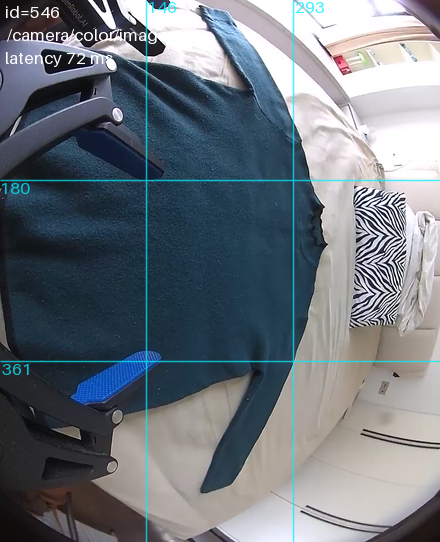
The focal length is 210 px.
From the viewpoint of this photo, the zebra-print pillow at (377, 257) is 711 millimeters away.
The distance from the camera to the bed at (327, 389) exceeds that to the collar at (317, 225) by 259 millimeters.
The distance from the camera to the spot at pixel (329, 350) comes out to 623 millimeters.
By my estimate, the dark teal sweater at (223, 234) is 257 millimeters from the camera.
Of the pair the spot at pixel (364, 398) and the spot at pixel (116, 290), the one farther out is the spot at pixel (364, 398).
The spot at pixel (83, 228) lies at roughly 154 millimeters from the camera.
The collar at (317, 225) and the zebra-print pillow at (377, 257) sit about 540 millimeters from each other.
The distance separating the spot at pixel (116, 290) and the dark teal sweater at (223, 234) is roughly 142 millimeters.
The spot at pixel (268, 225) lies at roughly 323 millimeters from the camera.
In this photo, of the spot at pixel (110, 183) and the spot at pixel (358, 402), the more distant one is the spot at pixel (358, 402).
